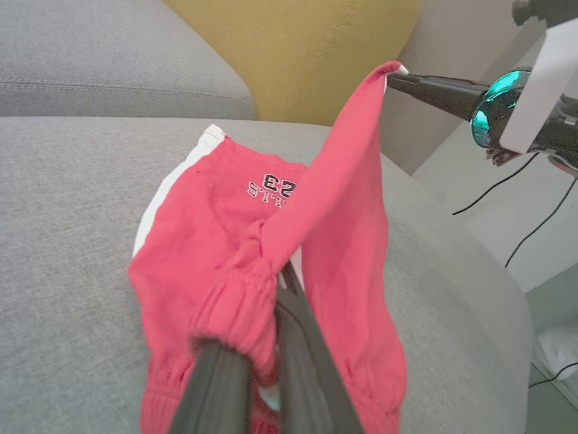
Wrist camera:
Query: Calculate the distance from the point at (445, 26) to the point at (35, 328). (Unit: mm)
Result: 853
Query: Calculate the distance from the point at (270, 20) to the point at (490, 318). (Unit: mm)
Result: 617
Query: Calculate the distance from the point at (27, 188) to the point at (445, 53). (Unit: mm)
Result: 802
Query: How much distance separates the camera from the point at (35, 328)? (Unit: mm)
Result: 128
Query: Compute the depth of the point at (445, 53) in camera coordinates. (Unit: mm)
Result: 683
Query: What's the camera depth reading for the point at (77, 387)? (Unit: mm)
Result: 122
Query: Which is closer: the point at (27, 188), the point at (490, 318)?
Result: point at (27, 188)
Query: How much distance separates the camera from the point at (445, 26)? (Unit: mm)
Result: 669
